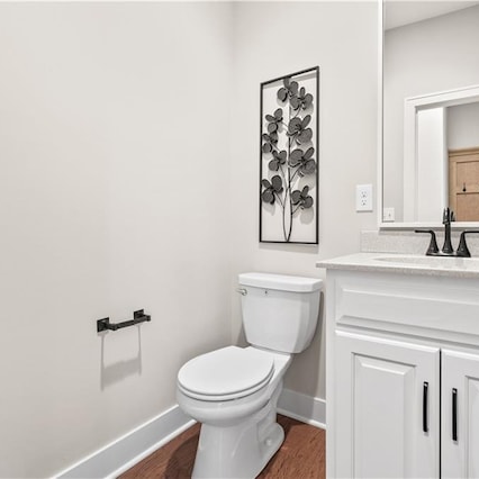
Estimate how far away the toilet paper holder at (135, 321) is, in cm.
135.8
